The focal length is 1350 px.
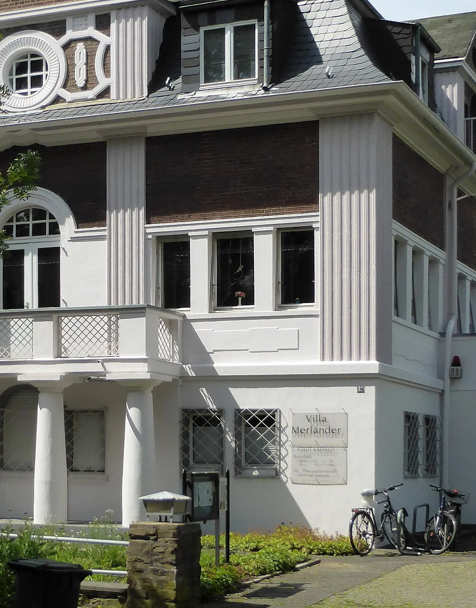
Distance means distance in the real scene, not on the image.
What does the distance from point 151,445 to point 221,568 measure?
19.0 ft

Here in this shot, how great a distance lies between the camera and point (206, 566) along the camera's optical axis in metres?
17.5

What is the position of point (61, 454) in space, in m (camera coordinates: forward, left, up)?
(23.04, 3.01, -2.55)

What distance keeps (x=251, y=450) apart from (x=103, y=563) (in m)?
7.71

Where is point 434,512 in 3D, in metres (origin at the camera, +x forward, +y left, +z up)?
(25.97, -3.69, -3.93)

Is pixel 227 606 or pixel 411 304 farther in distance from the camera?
pixel 411 304

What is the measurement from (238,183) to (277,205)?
2.79 ft

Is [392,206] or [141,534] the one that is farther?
[392,206]

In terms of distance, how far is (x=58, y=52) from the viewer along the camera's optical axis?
1013 inches

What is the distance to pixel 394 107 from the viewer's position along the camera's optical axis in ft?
76.7

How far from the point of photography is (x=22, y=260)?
25949mm

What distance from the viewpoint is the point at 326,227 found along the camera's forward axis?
23.4 m

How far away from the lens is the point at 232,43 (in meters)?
24.3

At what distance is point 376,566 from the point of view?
20.5 meters

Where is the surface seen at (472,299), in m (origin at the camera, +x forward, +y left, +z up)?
(30.71, -5.25, 0.12)

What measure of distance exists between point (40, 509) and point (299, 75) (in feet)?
28.7

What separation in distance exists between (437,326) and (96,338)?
7.66m

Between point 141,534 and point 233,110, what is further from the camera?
point 233,110

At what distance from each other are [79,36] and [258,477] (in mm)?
8954

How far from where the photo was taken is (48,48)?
25.8 m

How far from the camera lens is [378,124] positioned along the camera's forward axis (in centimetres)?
2321
